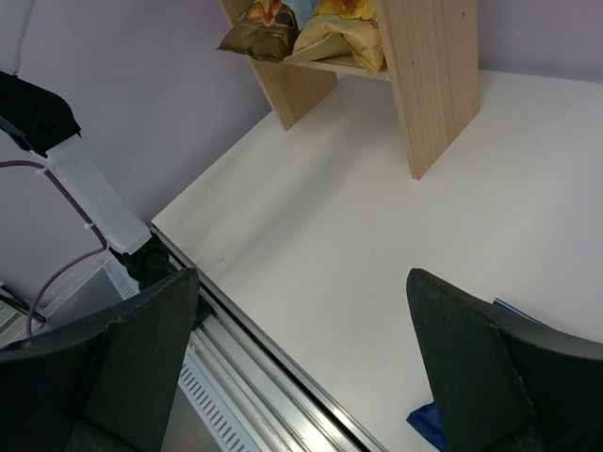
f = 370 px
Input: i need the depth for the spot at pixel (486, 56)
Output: The spot at pixel (486, 56) sits about 76.9 centimetres away.
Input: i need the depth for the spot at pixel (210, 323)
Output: The spot at pixel (210, 323) sits about 63.9 centimetres away.
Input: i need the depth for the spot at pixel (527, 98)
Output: The spot at pixel (527, 98) sits about 68.3 centimetres away.
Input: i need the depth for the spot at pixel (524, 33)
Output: The spot at pixel (524, 33) sits about 68.4 centimetres away.
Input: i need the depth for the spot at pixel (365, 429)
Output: The spot at pixel (365, 429) sits about 45.1 centimetres away.
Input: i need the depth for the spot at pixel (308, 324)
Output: The spot at pixel (308, 324) sits about 56.8 centimetres away.
